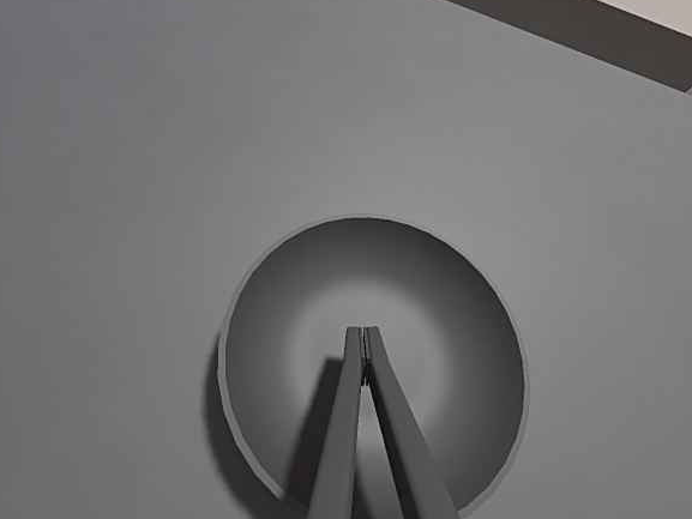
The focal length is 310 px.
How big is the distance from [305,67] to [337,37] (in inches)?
2.69

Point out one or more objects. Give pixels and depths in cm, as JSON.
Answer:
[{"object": "bowl", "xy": [426, 344], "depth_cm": 18.5}]

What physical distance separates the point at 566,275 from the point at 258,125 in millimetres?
265

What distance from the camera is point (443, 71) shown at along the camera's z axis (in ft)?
1.121

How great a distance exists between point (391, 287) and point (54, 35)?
33.9 cm

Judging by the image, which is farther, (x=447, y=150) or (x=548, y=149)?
(x=548, y=149)

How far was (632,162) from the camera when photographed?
323 millimetres

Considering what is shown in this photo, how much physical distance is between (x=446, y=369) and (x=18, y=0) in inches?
17.71

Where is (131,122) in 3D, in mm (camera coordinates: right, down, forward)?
(-156, -99, 234)

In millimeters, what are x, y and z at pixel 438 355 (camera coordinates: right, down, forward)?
(55, 57, 183)

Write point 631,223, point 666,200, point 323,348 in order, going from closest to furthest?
1. point 323,348
2. point 631,223
3. point 666,200

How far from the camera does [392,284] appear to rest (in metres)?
0.199

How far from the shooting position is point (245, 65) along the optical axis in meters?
0.288

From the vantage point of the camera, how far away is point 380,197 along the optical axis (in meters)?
0.241

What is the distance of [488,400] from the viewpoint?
16.1cm

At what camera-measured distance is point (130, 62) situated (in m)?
0.264

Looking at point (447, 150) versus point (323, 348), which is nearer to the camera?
point (323, 348)

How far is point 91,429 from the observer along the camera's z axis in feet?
0.466
